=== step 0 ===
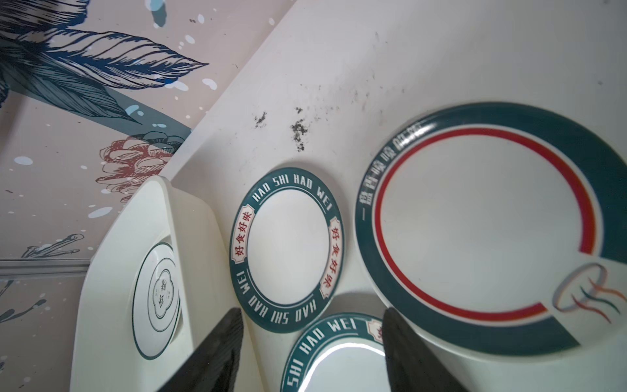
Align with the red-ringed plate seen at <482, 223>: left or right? Right for the red-ringed plate seen at <482, 223>.
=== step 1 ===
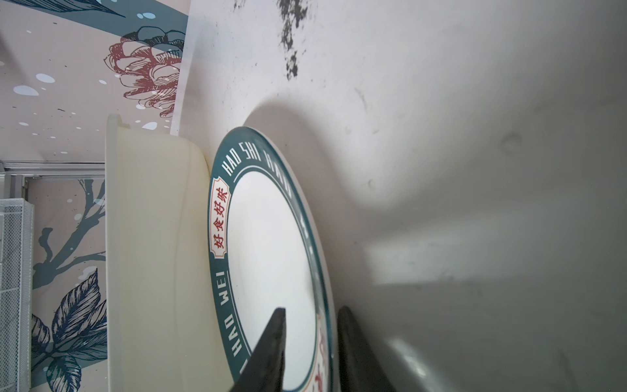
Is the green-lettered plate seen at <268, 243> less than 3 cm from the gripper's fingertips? No
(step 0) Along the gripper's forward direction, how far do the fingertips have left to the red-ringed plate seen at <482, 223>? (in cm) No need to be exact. It's 8 cm.
